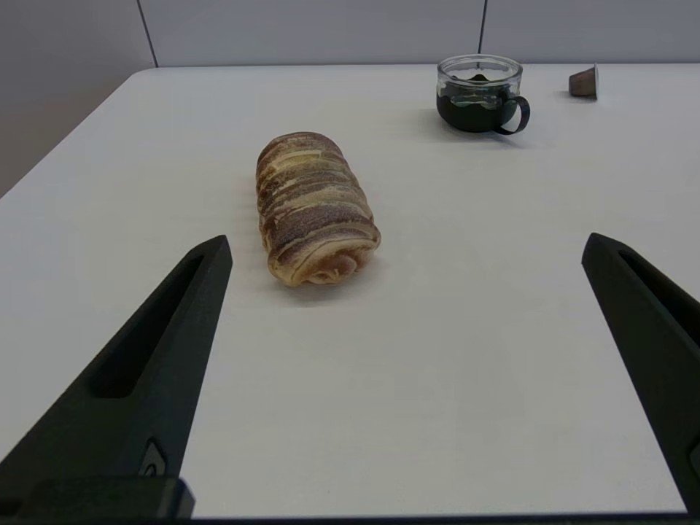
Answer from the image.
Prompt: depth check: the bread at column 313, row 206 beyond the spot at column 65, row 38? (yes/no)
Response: No.

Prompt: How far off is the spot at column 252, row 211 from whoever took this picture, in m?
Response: 0.354 m.

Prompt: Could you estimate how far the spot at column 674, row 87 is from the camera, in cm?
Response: 50.9 cm.

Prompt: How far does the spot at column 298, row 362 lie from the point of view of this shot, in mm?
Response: 245 mm.

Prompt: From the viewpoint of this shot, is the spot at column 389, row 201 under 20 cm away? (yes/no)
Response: No.

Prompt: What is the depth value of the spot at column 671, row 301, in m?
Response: 0.091 m.

